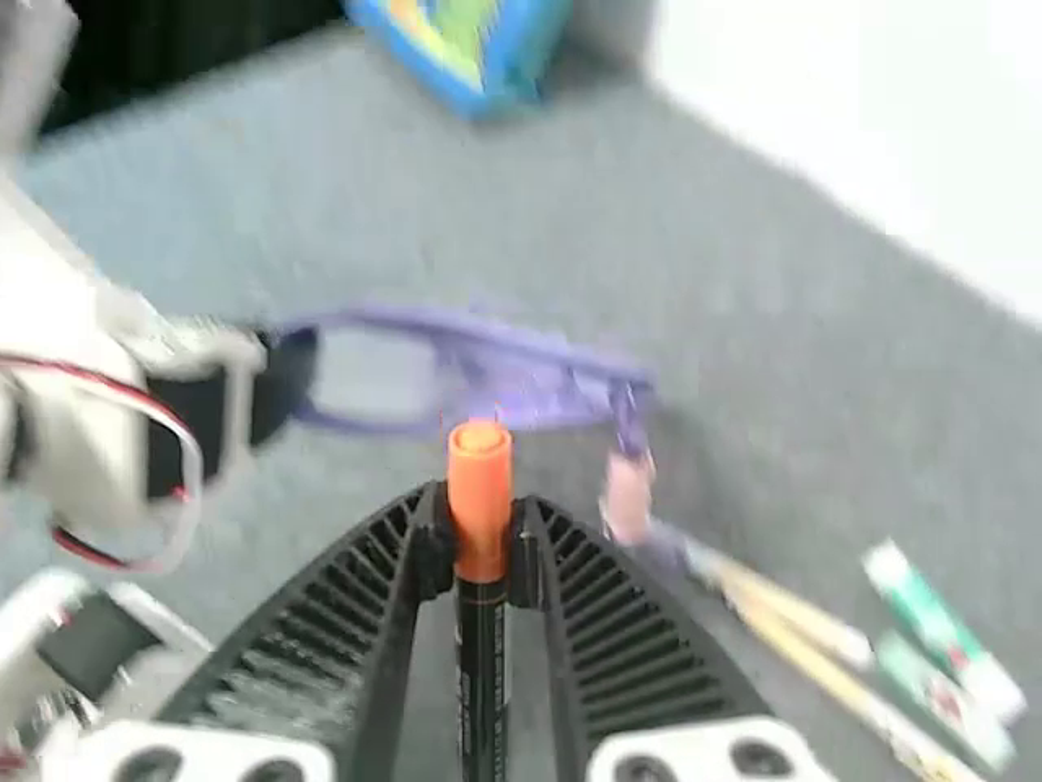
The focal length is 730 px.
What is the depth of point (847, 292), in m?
0.491
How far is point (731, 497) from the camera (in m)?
0.398
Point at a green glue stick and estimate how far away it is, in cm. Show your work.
Position in the image: (950, 642)
Edges: (927, 648), (959, 620)
Apparent size = √((959 − 927)² + (648 − 620)²) = 43 px
Physical size ≈ 2.0 cm
Depth = focal length × physical size / apparent size = 730 × 2.0 / 43 = 34.0 cm
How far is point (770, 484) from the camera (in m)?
0.404
